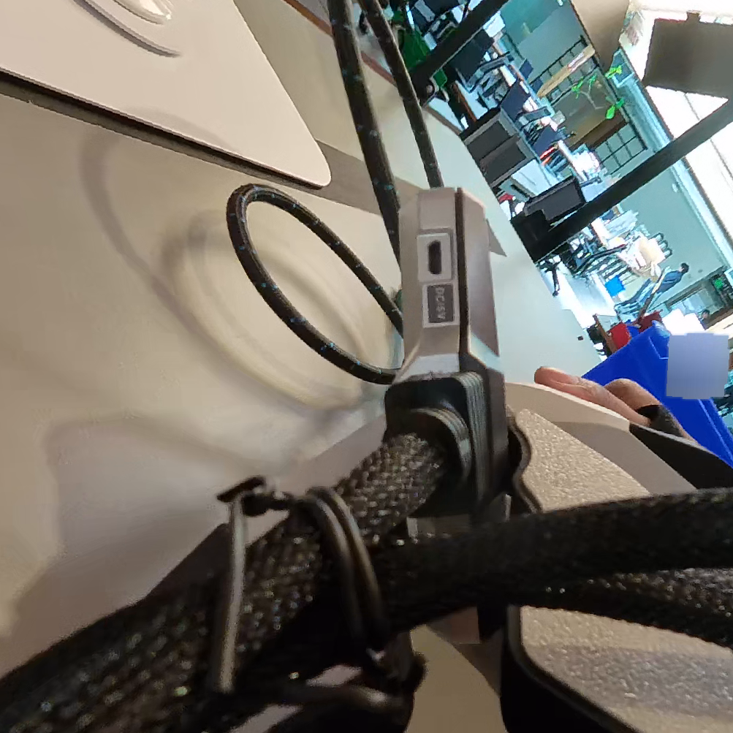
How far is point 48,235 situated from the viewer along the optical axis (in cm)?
18.6

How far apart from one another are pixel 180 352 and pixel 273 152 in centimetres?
16.0

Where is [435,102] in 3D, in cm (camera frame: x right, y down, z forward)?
(37.6, -125.4, 315.9)

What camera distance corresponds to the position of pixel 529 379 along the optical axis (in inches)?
18.91

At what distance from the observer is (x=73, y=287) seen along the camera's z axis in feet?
0.59

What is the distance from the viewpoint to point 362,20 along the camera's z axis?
84.4 centimetres

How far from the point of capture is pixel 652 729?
0.177 ft

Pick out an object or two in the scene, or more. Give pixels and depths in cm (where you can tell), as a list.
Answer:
- dark metal hub (442, 288): 12.0 cm
- blue bin (655, 382)

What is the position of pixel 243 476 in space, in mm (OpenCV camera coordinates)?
(-36, 35, 183)

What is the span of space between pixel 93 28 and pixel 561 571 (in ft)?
0.89

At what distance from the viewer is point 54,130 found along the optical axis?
0.21 m

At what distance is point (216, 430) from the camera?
0.19m

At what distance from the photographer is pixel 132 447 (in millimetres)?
162
